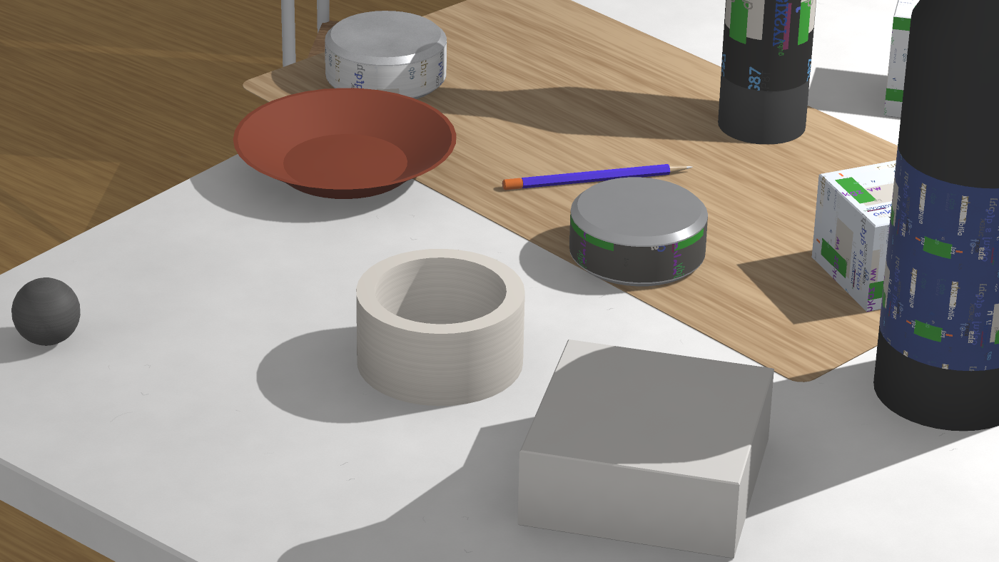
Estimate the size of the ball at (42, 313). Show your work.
Real size ≈ 3.9 cm
Edges: (21, 335), (69, 287)
Apparent size = √((69 − 21)² + (335 − 287)²) = 68 px
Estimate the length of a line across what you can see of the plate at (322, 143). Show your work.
Real size ≈ 14.5 cm
Edges: (234, 143), (455, 143)
Apparent size = 455 − 234 = 221 px
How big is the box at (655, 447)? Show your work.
Real size ≈ 12.9 cm
Edges: (529, 428), (761, 464)
Apparent size = √((761 − 529)² + (464 − 428)²) = 235 px
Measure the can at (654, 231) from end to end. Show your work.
Real size ≈ 8.4 cm
Edges: (569, 231), (706, 231)
Apparent size = 706 − 569 = 137 px
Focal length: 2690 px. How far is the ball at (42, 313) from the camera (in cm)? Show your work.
Distance = focal length × real size ÷ apparent size = 2690 × 3.9 ÷ 68 = 154.3 cm
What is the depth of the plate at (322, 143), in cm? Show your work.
Distance = focal length × real size ÷ apparent size = 2690 × 14.5 ÷ 221 = 176.5 cm
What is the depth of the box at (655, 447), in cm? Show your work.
Distance = focal length × real size ÷ apparent size = 2690 × 12.9 ÷ 235 = 147.7 cm
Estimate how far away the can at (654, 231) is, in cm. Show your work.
Distance = focal length × real size ÷ apparent size = 2690 × 8.4 ÷ 137 = 164.9 cm
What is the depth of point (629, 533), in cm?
141.2
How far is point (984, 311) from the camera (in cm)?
147.4
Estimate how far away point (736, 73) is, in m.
1.798
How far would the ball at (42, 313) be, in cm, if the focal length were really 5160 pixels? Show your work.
Distance = focal length × real size ÷ apparent size = 5160 × 3.9 ÷ 68 = 295.9 cm
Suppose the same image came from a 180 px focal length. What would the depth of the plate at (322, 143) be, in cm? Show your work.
Distance = focal length × real size ÷ apparent size = 180 × 14.5 ÷ 221 = 11.8 cm
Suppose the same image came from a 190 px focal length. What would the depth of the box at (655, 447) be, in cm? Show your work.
Distance = focal length × real size ÷ apparent size = 190 × 12.9 ÷ 235 = 10.4 cm
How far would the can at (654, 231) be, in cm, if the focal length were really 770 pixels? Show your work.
Distance = focal length × real size ÷ apparent size = 770 × 8.4 ÷ 137 = 47.2 cm
